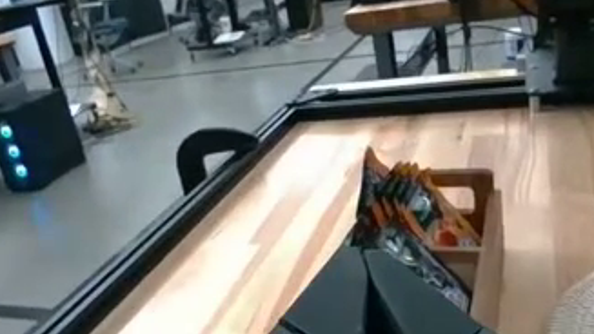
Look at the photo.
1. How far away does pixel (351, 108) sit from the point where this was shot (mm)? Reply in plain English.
From where the picture was taken, pixel (351, 108) is about 803mm away.
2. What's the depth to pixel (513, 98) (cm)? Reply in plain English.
Pixel (513, 98) sits 72.1cm from the camera.
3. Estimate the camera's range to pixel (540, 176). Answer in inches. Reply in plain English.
The distance between the lens and pixel (540, 176) is 20.7in.
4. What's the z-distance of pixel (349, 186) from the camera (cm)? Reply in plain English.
Pixel (349, 186) has a depth from the camera of 59.0cm.
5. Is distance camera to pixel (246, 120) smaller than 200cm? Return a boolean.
false
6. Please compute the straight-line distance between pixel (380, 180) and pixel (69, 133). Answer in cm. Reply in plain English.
Between pixel (380, 180) and pixel (69, 133), the distance is 379.4cm.
